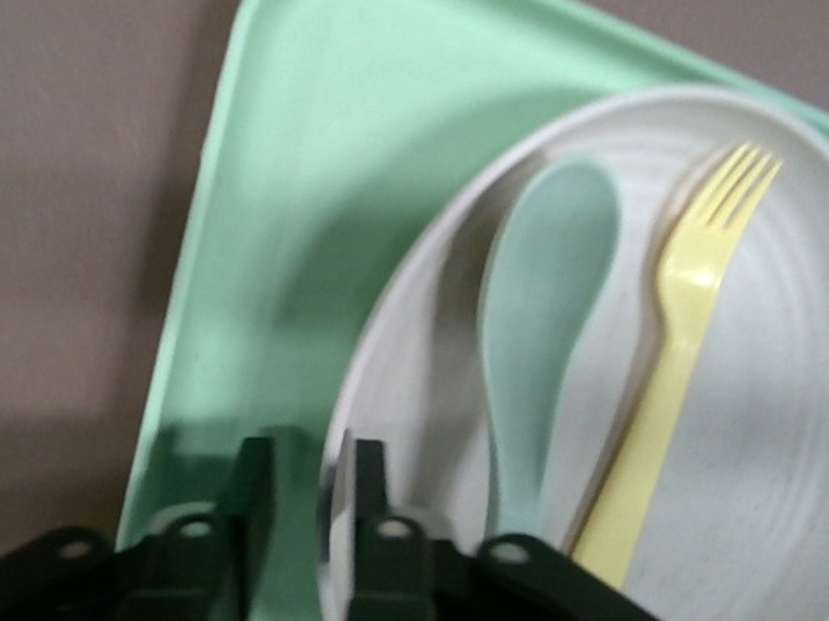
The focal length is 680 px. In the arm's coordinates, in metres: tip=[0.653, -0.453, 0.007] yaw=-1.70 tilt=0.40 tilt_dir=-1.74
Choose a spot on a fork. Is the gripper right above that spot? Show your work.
Fork: pixel (676, 347)
Where the gripper would land: (312, 506)
Error right in the picture ≈ 0.106 m
Error up in the picture ≈ 0.029 m
Picture right, in the arm's axes = (cos(yaw), sin(yaw)) = (cos(-1.70), sin(-1.70)) = (-0.129, -0.992)
Picture up, in the arm's axes = (-sin(yaw), cos(yaw)) = (0.992, -0.129)
Move = error right × picture right + error up × picture up = 0.106 × (-0.129, -0.992) + 0.029 × (0.992, -0.129) = (0.015, -0.109) m
Goal = tip + move = (0.653, -0.453) + (0.015, -0.109) = (0.668, -0.562) m
Length of the move = √(0.015² + (-0.109)²) = 0.110 m
Lined up (within 0.02 m)? 0.110 ≥ 0.02, so no
